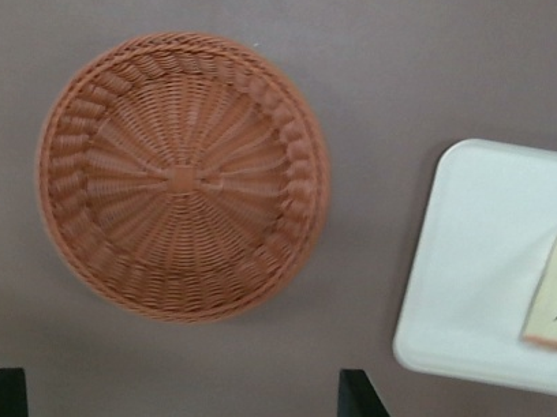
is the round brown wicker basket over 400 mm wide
No.
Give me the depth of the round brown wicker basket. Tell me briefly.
Close to 562 mm.
